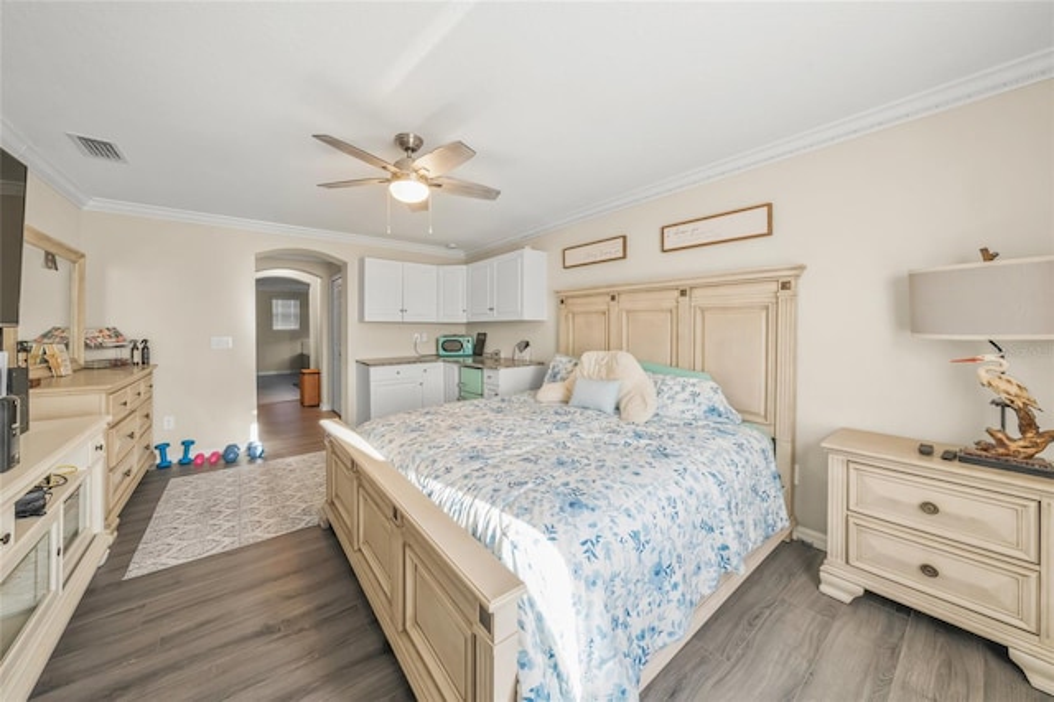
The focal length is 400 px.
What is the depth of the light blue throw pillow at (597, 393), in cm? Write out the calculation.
Edges: (572, 388), (619, 398)
Actual span ≈ 33.8 cm
Apparent span = √((619 − 572)² + (398 − 388)²) = 48 px
Distance = focal length × actual span ÷ apparent span = 400 × 33.8 ÷ 48 = 281.7 cm
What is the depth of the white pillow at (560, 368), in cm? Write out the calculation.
Edges: (543, 382), (577, 358)
Actual span ≈ 37.2 cm
Apparent span = √((577 − 543)² + (382 − 358)²) = 42 px
Distance = focal length × actual span ÷ apparent span = 400 × 37.2 ÷ 42 = 354.3 cm
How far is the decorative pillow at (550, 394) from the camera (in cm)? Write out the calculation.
Edges: (536, 392), (570, 393)
Actual span ≈ 26.9 cm
Apparent span = √((570 − 536)² + (393 − 392)²) = 34 px
Distance = focal length × actual span ÷ apparent span = 400 × 26.9 ÷ 34 = 316.5 cm
